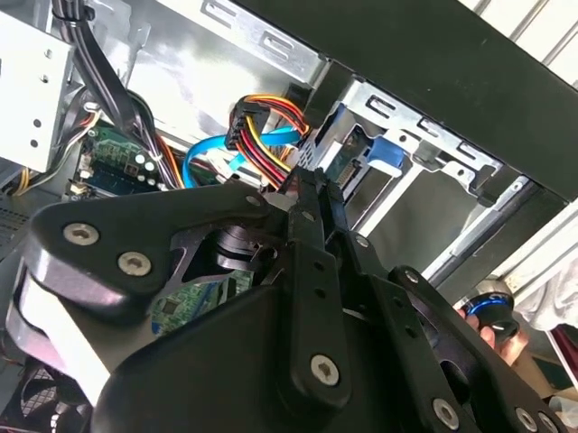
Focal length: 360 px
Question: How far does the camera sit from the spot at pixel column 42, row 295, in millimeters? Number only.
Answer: 66

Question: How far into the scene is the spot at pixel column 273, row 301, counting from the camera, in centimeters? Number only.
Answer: 8.3

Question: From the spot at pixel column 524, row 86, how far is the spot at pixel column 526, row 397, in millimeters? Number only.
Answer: 109

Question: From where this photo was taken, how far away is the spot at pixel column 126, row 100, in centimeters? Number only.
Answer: 18.8

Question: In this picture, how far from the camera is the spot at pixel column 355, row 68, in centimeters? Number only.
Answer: 12.8

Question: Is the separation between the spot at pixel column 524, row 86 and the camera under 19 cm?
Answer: Yes

